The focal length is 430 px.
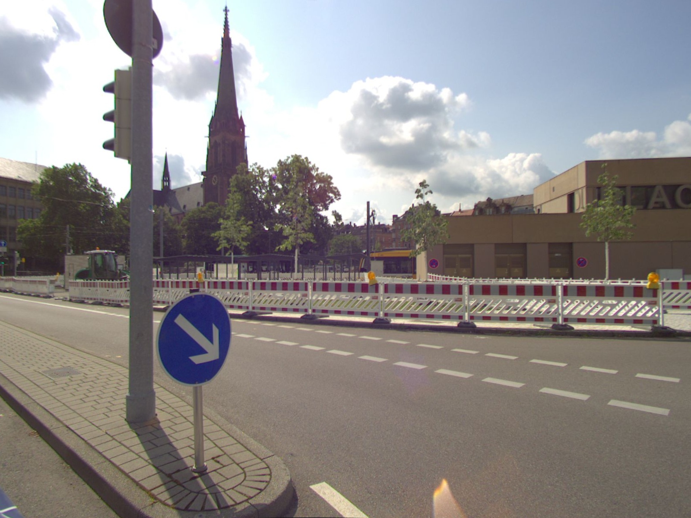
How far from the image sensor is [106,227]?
247 ft

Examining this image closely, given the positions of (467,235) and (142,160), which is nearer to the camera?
(142,160)

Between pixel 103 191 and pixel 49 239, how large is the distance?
12.3 m

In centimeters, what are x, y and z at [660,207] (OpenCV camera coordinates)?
(1793, -287, 2601)

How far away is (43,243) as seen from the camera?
234ft

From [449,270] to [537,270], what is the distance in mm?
4914

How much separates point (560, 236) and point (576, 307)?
14.0 m

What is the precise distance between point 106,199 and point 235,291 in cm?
7542

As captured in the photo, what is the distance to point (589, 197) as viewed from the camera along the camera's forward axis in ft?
85.8

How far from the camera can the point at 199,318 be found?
1376 cm

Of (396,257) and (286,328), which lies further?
(396,257)

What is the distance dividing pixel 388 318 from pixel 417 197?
8.84 meters

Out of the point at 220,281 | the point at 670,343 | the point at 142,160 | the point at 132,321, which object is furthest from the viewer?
the point at 220,281

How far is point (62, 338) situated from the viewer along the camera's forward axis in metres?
8.93

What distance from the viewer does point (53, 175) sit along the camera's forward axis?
236 feet

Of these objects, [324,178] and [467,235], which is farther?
[324,178]

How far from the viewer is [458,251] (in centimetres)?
2707

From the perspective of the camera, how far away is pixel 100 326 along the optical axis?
11.2 m

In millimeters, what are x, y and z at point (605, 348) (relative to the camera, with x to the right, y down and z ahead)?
(4926, 1650, 8600)

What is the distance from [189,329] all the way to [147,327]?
3.69 feet

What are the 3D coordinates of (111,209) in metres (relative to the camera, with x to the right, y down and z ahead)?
(-42.97, -8.91, 76.03)

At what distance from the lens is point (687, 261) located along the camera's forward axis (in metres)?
25.6

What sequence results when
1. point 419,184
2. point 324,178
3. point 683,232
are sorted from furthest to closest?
point 324,178, point 683,232, point 419,184
